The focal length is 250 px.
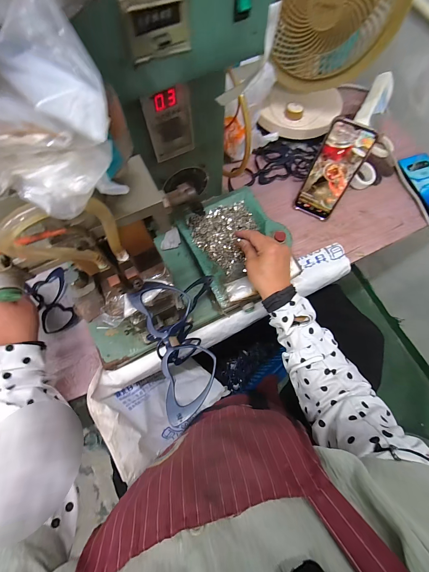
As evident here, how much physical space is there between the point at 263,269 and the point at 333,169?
255 mm

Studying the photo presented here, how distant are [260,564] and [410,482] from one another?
13.0cm

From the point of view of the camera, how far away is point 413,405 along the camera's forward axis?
1.131 m

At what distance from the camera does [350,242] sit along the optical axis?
508 millimetres

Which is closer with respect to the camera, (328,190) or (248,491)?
(248,491)

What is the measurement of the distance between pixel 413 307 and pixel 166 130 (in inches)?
48.55

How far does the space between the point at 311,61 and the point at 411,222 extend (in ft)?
1.195

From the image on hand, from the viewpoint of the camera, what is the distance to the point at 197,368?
0.701 meters

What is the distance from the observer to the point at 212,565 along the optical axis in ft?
0.607

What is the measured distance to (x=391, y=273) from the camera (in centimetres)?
110.5

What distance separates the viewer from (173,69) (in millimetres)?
197

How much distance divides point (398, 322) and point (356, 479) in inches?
47.22

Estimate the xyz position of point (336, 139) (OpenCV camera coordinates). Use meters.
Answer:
(0.206, -0.248, 0.425)

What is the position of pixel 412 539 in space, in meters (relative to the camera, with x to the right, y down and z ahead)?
(0.123, 0.158, 0.156)

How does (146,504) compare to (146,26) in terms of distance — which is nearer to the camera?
(146,26)

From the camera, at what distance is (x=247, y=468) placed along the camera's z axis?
0.792 ft

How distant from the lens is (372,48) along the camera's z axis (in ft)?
1.330

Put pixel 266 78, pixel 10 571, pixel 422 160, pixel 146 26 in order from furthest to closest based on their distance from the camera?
pixel 422 160
pixel 266 78
pixel 10 571
pixel 146 26

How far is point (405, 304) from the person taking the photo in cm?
110.7

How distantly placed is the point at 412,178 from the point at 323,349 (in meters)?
0.458

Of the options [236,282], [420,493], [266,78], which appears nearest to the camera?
[420,493]

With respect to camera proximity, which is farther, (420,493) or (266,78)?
(266,78)

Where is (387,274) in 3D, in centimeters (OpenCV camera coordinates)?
(77.5, -5.0, 112.1)
